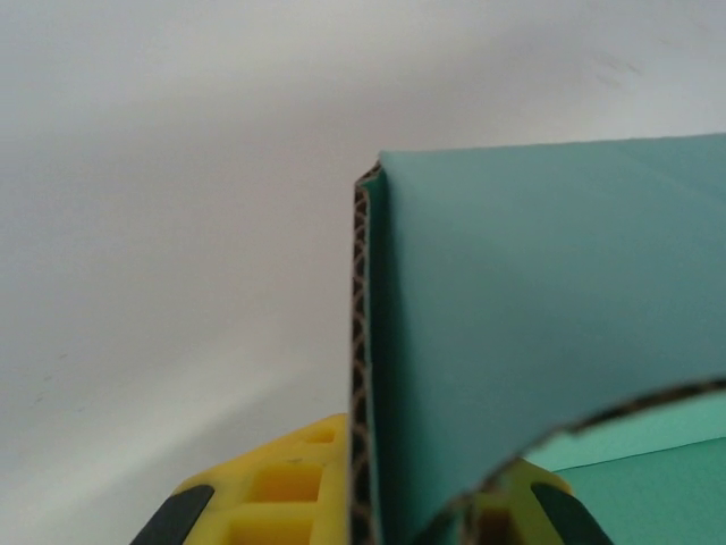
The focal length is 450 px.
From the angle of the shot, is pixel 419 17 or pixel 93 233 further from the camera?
pixel 419 17

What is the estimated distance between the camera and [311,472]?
70mm

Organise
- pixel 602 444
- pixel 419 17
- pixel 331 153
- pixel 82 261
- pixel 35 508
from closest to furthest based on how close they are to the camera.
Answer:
pixel 602 444 → pixel 35 508 → pixel 82 261 → pixel 331 153 → pixel 419 17

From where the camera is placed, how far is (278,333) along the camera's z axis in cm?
20.5

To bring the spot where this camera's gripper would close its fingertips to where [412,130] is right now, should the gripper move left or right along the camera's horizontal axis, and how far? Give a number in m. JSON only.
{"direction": "right", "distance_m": 0.027}

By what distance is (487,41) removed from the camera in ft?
0.875

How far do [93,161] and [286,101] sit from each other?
9.9 cm

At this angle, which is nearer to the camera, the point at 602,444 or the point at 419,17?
the point at 602,444

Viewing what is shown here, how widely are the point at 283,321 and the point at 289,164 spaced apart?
0.081 meters

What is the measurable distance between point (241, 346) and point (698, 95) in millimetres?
318

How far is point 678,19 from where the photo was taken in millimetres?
297

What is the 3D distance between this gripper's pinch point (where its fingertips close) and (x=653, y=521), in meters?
0.089

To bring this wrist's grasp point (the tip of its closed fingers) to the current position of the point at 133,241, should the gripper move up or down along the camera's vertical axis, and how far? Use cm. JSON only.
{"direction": "up", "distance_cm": 4.9}

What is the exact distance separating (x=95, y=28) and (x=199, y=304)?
156mm

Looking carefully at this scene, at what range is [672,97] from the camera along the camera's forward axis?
0.915 ft

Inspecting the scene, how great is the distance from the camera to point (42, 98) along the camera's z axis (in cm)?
21.4

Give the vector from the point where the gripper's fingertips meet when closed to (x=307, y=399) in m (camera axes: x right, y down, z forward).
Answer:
(-0.025, 0.022, 0.106)

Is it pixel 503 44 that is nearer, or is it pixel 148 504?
pixel 148 504

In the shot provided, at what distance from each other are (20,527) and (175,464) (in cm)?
5.8

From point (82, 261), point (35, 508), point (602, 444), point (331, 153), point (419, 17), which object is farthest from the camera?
point (419, 17)

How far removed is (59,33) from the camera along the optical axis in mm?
224

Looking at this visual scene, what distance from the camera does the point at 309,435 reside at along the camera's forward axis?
80mm

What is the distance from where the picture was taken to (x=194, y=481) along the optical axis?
65 mm

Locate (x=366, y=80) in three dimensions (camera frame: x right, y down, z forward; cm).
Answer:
(0.4, -10.7, 24.6)

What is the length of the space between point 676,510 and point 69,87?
294 millimetres

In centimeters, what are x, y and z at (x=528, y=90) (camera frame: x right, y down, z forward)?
(10.0, -10.8, 26.2)

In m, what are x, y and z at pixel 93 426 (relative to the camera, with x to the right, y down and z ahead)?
(-0.110, 0.064, 0.183)
